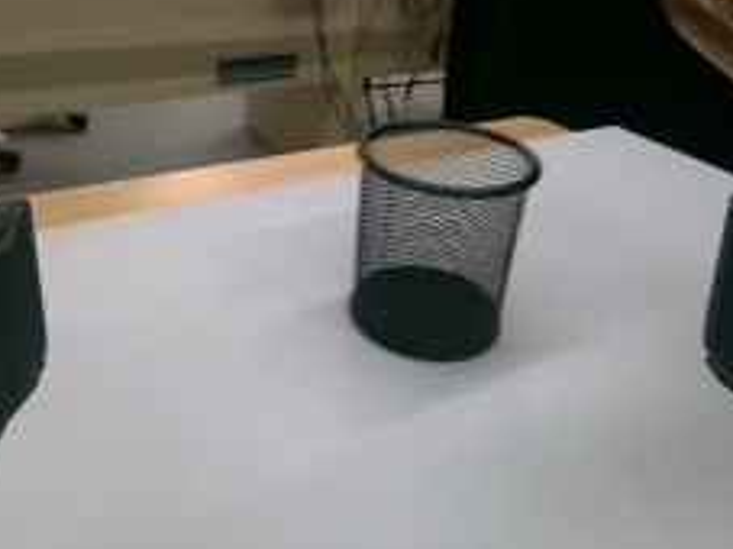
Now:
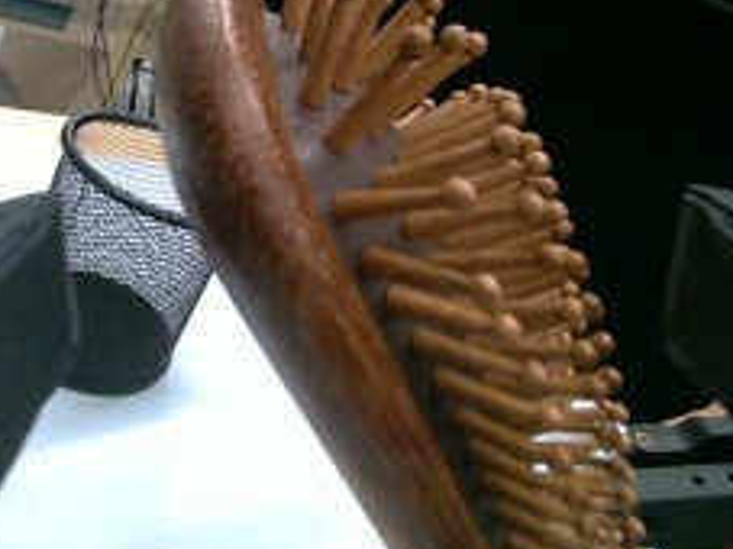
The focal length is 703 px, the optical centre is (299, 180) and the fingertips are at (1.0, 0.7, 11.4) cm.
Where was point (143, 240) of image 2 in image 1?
[450, 222]
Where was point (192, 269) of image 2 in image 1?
[497, 236]
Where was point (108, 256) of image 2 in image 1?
[420, 245]
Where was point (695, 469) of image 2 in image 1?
out of view
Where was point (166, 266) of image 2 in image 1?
[477, 236]
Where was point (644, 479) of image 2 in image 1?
out of view
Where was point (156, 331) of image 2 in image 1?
[479, 299]
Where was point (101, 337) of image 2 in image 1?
[426, 315]
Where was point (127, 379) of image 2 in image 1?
[466, 344]
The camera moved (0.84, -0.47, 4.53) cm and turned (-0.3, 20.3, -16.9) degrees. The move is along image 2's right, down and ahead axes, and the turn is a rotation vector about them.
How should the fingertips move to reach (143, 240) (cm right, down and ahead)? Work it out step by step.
Same point in image 1: (450, 222)
Lens distortion: small
Without the rotation = (450, 222) rotated by (0.3, -20.3, 16.9) degrees = (183, 223)
Parallax in x = 183 − 143 = 40 px
Pixels from centre = 183 − 299 = -116 px
Depth = (focal length × move right − pixels from centre × move ahead) ÷ parallax = (703 × 0.84 − (-116) × 4.53) ÷ 40 = (590.52 − (-525.48)) ÷ 40 = 1116 ÷ 40 = 27.9 cm
Right of the camera = (x − centre x) × depth ÷ focal length = (143 − 299) × 27.9 ÷ 703 = -6.2 cm
Down from the camera = (y − centre y) × depth ÷ focal length = (240 − 180) × 27.9 ÷ 703 = 2.4 cm
From the fingertips = (right, down, depth) − fingertips = (-6.2, 2.4, 27.9) − (1.0, 0.7, 11.4) = (-7.2, 1.7, 16.5) cm
Between the fingers? no
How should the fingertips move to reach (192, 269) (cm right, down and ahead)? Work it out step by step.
Same point in image 1: (497, 236)
Lens distortion: small
Without the rotation = (497, 236) rotated by (0.3, -20.3, 16.9) degrees = (223, 248)
Parallax in x = 223 − 192 = 31 px
Pixels from centre = 223 − 299 = -76 px
Depth = (focal length × move right − pixels from centre × move ahead) ÷ parallax = (703 × 0.84 − (-76) × 4.53) ÷ 31 = (590.52 − (-344.28)) ÷ 31 = 934.8 ÷ 31 = 30.2 cm
Right of the camera = (x − centre x) × depth ÷ focal length = (192 − 299) × 30.2 ÷ 703 = -4.6 cm
Down from the camera = (y − centre y) × depth ÷ focal length = (269 − 180) × 30.2 ÷ 703 = 3.8 cm
From the fingertips = (right, down, depth) − fingertips = (-4.6, 3.8, 30.2) − (1.0, 0.7, 11.4) = (-5.6, 3.1, 18.8) cm
Between the fingers? no
